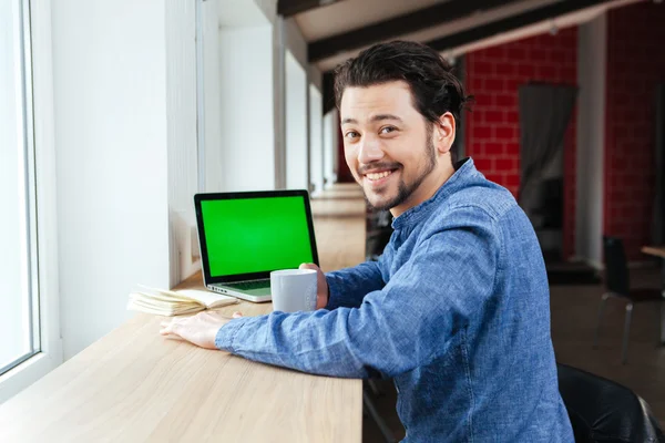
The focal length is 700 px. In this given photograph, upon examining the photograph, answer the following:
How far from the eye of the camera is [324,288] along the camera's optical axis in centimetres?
177

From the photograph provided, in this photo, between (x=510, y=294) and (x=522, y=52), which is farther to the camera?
(x=522, y=52)

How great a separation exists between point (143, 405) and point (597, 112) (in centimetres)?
819

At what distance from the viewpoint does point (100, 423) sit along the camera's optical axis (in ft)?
3.43

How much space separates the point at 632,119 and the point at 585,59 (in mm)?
937

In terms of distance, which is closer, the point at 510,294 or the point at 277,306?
the point at 510,294

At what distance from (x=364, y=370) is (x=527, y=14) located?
5928mm

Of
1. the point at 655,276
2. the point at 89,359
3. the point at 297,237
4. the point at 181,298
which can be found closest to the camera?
the point at 89,359

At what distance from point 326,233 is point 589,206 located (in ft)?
19.1

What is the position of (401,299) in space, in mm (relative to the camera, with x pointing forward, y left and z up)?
(1101, -108, -122)

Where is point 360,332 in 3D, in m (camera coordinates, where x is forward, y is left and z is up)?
(1.12, -0.04, -0.18)

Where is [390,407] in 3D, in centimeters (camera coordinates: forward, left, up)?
(366, -30, -96)

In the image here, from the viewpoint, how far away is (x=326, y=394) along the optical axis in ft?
3.73

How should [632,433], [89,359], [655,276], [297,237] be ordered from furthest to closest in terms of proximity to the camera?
[655,276] → [297,237] → [89,359] → [632,433]

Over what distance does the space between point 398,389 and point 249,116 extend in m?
2.64

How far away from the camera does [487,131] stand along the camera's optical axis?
838 cm

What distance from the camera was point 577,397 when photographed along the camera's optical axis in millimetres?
1324

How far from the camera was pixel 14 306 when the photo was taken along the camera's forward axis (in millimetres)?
1729

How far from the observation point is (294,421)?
3.43 ft

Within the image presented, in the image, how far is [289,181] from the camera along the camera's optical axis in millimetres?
5844

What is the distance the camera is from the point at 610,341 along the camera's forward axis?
16.5 ft

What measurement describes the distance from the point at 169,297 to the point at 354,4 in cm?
374

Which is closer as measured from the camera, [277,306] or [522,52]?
[277,306]
